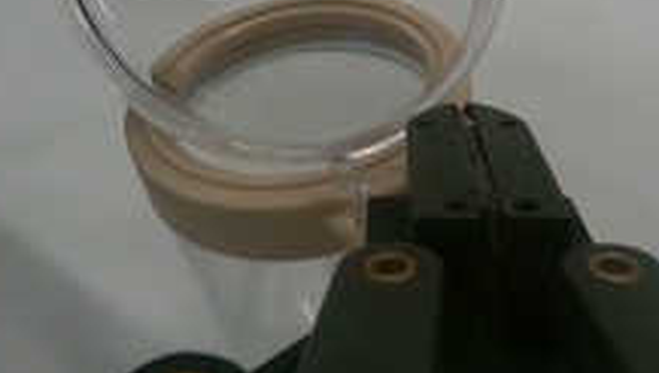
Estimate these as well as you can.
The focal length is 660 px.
what depth is the surface at column 28, row 37 at
[inches] Roughly is fine. Answer: 15 in
farther from camera: the surface at column 83, row 156 than the surface at column 596, row 225? Yes or no? Answer: Yes
How far is the surface at column 496, row 241 from where the picture was taken in inches? Roughly is fine. Answer: 3 in
The surface at column 201, row 313: how much farther than the surface at column 532, row 216 in inches? Roughly is fine. Answer: 6 in
What distance is the surface at column 402, row 225 from the camera at in inches? Roughly is fine. Answer: 3 in
How far off is the surface at column 28, row 37 from the surface at column 402, row 225 in inches? Roughly is fine. Answer: 14 in
How far is it from the surface at column 596, row 225 over to the surface at column 532, row 216 in inches? Roughly is fine. Answer: 7 in
How long would a straight line from the surface at column 83, row 156 to the surface at column 201, row 313 be in inches? Roughly is fine. Answer: 4 in
